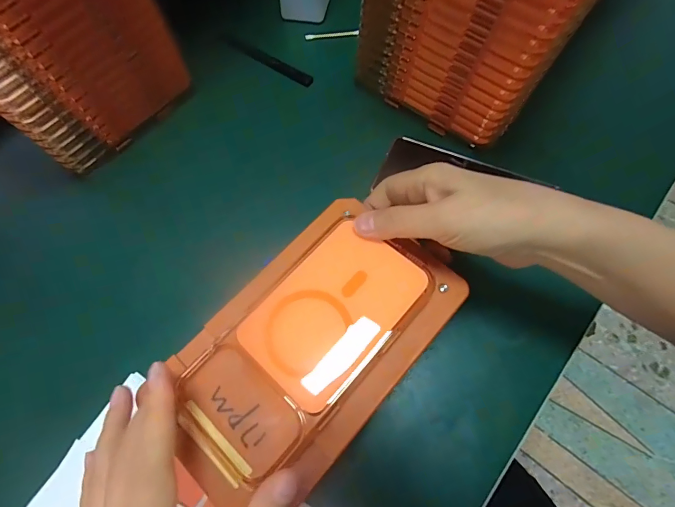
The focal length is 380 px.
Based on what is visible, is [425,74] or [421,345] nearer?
[421,345]

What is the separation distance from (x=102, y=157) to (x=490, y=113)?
37.6 centimetres

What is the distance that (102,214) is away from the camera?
62.2cm

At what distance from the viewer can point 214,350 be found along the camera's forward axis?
0.758 feet

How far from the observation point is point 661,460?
0.969 metres

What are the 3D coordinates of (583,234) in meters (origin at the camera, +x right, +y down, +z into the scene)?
(0.132, -0.010, 0.215)

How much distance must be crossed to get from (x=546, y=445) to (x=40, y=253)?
1141mm

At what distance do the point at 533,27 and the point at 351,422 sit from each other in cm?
29.0

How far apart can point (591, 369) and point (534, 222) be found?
1.025 m

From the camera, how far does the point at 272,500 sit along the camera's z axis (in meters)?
0.177

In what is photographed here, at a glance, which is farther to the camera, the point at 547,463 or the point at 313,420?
the point at 547,463

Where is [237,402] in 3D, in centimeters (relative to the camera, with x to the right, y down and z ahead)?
(-5.9, 8.7, 22.2)

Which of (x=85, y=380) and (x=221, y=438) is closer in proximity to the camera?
(x=221, y=438)

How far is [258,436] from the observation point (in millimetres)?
215

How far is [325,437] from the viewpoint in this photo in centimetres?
22.1

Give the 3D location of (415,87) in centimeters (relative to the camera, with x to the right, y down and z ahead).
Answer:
(7.4, -15.9, 36.9)

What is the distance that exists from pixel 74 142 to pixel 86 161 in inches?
0.91

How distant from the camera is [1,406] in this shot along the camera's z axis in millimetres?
416

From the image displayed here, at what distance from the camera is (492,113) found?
34.4 cm

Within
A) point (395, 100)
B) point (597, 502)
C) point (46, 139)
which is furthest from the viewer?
point (597, 502)

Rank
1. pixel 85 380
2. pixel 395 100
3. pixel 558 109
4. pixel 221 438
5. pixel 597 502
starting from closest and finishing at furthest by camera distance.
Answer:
1. pixel 221 438
2. pixel 395 100
3. pixel 85 380
4. pixel 558 109
5. pixel 597 502

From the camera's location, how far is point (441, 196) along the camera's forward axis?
0.244 metres

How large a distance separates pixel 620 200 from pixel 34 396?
36.25 inches
